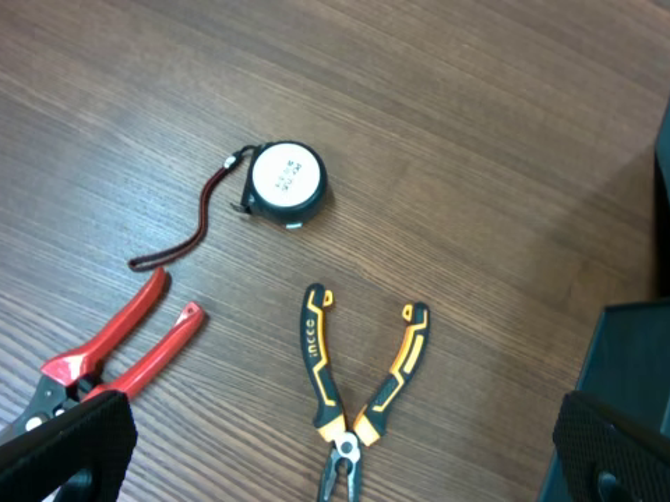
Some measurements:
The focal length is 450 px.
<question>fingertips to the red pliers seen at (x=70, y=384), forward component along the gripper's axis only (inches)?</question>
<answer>5.6in ahead.</answer>
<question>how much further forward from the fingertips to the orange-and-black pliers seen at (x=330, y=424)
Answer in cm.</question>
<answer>Something like 14.3cm.</answer>
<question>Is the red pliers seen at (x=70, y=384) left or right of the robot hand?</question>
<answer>Left, no doubt.</answer>
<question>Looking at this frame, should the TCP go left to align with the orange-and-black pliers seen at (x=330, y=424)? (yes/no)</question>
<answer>Yes</answer>
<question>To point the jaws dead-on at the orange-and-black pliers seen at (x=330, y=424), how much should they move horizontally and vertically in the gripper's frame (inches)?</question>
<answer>It's 0.4in left and 6.1in down.</answer>
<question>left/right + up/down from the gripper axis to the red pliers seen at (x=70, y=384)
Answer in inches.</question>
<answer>Shift 6.7in left and 4.8in down.</answer>
